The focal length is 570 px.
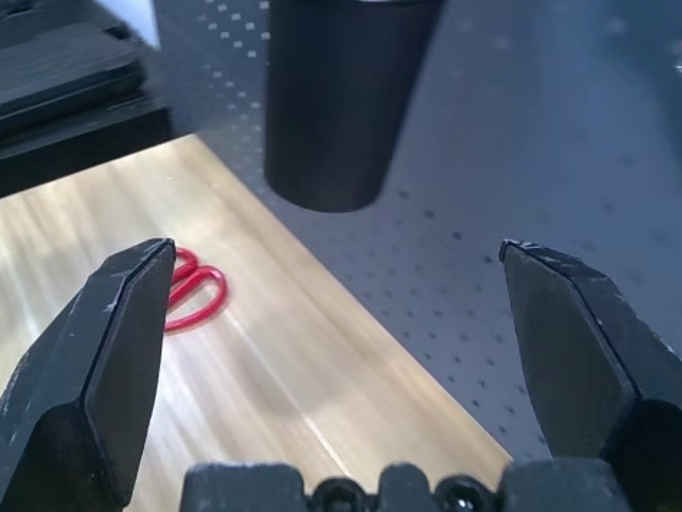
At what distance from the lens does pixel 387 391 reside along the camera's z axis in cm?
43.1

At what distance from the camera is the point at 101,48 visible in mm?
942

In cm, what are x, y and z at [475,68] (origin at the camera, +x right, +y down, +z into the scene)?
(6.7, -9.5, 29.0)

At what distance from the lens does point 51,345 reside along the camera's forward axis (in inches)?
3.24

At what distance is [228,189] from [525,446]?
371 millimetres

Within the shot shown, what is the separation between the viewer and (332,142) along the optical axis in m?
0.239

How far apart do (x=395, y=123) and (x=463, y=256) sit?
13.6 cm

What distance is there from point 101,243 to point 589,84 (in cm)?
43.6

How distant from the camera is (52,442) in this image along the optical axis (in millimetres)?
74

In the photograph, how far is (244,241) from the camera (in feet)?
1.765

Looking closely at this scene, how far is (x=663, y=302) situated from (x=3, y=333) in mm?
448

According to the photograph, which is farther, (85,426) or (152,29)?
(152,29)

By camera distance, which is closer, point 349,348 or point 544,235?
point 544,235

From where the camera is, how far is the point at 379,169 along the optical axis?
0.258 meters

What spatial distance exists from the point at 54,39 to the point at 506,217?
0.961 m

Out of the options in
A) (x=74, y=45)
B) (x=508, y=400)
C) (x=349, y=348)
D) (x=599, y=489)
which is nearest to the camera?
(x=599, y=489)

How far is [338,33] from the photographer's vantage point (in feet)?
0.679

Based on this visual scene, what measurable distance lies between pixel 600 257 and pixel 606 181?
0.127 feet

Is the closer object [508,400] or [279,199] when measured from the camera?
[508,400]

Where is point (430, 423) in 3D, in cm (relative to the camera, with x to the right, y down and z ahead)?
(6.2, 11.7, 41.4)

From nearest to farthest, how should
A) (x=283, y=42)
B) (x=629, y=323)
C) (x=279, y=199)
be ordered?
(x=629, y=323) → (x=283, y=42) → (x=279, y=199)

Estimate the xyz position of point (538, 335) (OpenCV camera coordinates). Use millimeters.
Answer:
(37, 15, 112)

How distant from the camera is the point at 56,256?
50.8 cm
